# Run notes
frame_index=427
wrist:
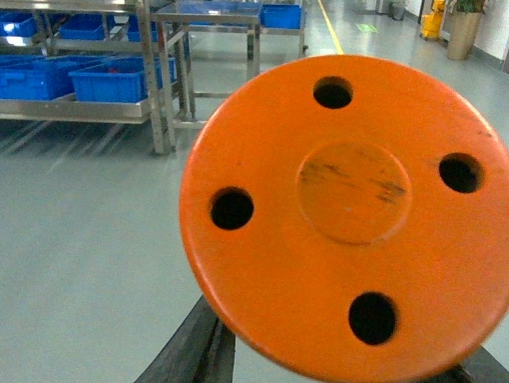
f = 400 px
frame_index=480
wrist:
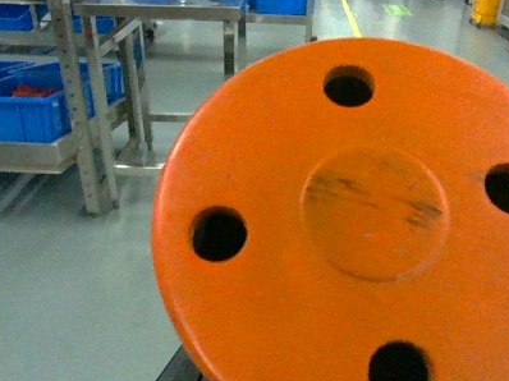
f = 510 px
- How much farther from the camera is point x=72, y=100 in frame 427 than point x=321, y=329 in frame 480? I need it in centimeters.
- 214.8 cm.
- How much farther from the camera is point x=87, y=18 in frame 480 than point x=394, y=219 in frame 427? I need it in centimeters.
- 163.0 cm.
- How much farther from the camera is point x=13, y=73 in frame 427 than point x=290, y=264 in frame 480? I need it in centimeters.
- 205.1 cm.
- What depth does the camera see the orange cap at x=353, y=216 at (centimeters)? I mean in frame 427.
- About 7.6 cm.
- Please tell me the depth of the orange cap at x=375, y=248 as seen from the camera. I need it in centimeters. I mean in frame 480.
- About 7.5 cm.
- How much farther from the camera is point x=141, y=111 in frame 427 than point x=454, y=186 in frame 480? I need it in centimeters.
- 206.2 cm.
